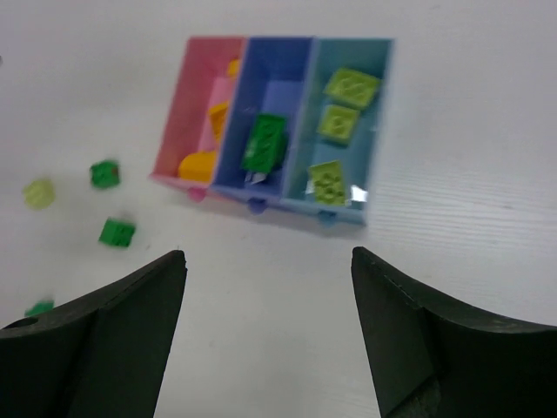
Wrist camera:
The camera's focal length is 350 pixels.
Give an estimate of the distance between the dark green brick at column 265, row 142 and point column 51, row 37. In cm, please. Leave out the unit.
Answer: 45.6
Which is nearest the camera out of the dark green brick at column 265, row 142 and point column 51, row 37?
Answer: dark green brick at column 265, row 142
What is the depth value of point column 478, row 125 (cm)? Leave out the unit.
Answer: 34.0
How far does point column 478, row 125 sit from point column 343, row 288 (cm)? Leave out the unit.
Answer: 21.2
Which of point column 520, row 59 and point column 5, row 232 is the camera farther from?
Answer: point column 5, row 232
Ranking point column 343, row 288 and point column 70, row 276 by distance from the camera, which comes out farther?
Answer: point column 70, row 276
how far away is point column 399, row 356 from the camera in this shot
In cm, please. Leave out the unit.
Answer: 9.1
